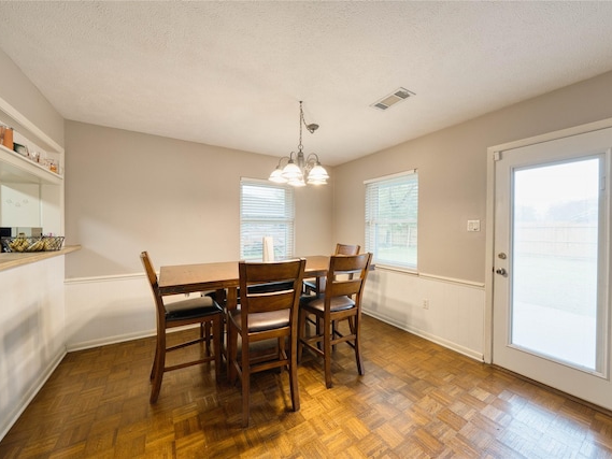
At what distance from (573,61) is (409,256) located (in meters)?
2.17

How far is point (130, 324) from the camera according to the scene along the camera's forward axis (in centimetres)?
288

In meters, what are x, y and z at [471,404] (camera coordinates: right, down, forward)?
(1.19, 1.25, 1.75)

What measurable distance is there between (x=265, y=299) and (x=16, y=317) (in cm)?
169

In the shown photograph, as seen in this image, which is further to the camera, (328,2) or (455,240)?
(455,240)

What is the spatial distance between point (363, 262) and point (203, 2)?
1.86 meters

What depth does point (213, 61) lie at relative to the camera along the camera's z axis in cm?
169

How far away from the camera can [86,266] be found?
2.72 metres

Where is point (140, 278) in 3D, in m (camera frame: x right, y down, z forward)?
(-1.90, 0.57, 2.95)

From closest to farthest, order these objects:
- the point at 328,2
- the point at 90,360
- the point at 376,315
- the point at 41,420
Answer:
the point at 328,2
the point at 41,420
the point at 90,360
the point at 376,315

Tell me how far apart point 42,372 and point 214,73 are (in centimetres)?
271

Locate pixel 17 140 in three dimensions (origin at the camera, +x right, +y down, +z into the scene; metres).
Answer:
(-2.11, -0.66, 1.91)

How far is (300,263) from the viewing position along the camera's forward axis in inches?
63.8

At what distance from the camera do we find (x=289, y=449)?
1.41 m

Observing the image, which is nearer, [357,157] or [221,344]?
[221,344]

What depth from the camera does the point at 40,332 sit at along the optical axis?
208 centimetres

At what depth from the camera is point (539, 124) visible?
6.51 ft

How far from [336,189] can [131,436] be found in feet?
12.3

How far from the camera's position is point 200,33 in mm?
1452

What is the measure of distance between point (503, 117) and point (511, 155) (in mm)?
364

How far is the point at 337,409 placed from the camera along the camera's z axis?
68.1 inches

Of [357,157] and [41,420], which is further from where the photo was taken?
[357,157]

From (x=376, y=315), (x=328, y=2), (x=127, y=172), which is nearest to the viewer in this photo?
(x=328, y=2)
